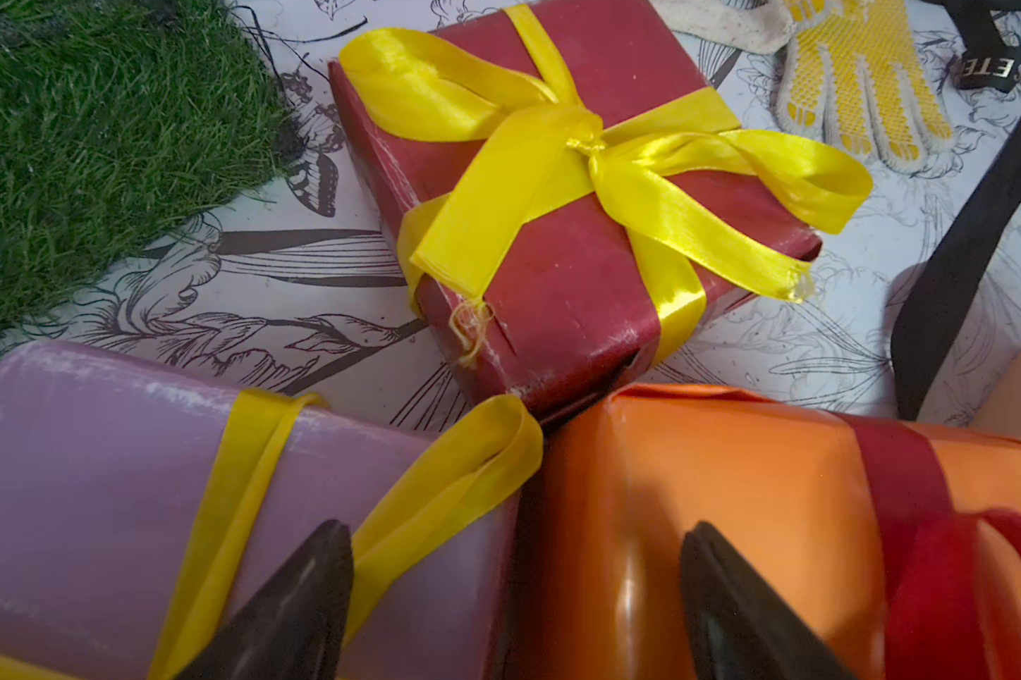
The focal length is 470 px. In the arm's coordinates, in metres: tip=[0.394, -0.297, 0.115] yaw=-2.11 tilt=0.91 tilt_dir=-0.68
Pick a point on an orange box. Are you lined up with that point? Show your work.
Orange box: at (744, 487)
Where the gripper would land if lowered straight down: (503, 541)
Gap right in the picture ~ 0.047 m
Gap up in the picture ~ 0.011 m
Picture right, in the arm's axes = (cos(yaw), sin(yaw)) = (cos(-2.11), sin(-2.11)) = (-0.513, -0.858)
Picture up, in the arm's axes = (-sin(yaw), cos(yaw)) = (0.858, -0.513)
Move = gap right * picture right + gap up * picture up = 0.047 * (-0.513, -0.858) + 0.011 * (0.858, -0.513) = (-0.015, -0.046) m
New position = tip + move = (0.394, -0.297) + (-0.015, -0.046) = (0.379, -0.343) m
Length of the move = sqrt((-0.015)**2 + (-0.046)**2) = 0.048 m
Lined up (within 0.02 m)? 0.048 >= 0.02, so no
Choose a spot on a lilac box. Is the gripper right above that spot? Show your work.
Lilac box: at (69, 487)
Where the gripper would land if lowered straight down: (503, 541)
Gap right in the picture ~ -0.098 m
Gap up in the picture ~ 0.011 m
Picture right, in the arm's axes = (cos(yaw), sin(yaw)) = (cos(-2.11), sin(-2.11)) = (-0.513, -0.858)
Picture up, in the arm's axes = (-sin(yaw), cos(yaw)) = (0.858, -0.513)
Move = gap right * picture right + gap up * picture up = -0.098 * (-0.513, -0.858) + 0.011 * (0.858, -0.513) = (0.060, 0.078) m
New position = tip + move = (0.394, -0.297) + (0.060, 0.078) = (0.454, -0.219) m
Length of the move = sqrt(0.060**2 + 0.078**2) = 0.098 m
Lined up (within 0.02 m)? 0.098 >= 0.02, so no
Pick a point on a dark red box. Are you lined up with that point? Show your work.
Dark red box: at (583, 145)
Where the gripper would land if lowered straight down: (503, 541)
Gap right in the picture ~ 0.024 m
Gap up in the picture ~ 0.109 m
Picture right, in the arm's axes = (cos(yaw), sin(yaw)) = (cos(-2.11), sin(-2.11)) = (-0.513, -0.858)
Picture up, in the arm's axes = (-sin(yaw), cos(yaw)) = (0.858, -0.513)
Move = gap right * picture right + gap up * picture up = 0.024 * (-0.513, -0.858) + 0.109 * (0.858, -0.513) = (0.081, -0.077) m
New position = tip + move = (0.394, -0.297) + (0.081, -0.077) = (0.475, -0.374) m
Length of the move = sqrt(0.081**2 + (-0.077)**2) = 0.112 m
Lined up (within 0.02 m)? 0.112 >= 0.02, so no
